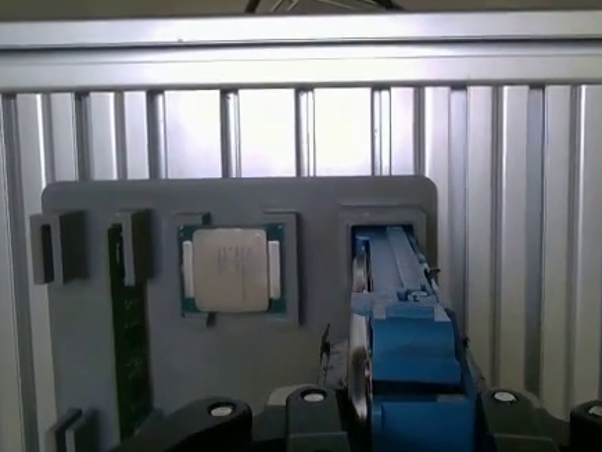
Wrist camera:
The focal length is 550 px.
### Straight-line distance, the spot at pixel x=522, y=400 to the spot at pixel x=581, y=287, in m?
I get 0.193 m.

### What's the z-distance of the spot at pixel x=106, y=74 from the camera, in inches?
Roughly 11.5 in from the viewpoint.

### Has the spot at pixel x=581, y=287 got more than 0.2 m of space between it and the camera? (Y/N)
Y.

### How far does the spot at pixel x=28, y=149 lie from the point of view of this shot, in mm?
It's 303 mm away.

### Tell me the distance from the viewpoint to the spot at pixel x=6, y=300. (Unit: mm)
It's 315 mm away.

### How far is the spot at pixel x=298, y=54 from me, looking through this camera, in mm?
The depth is 281 mm.

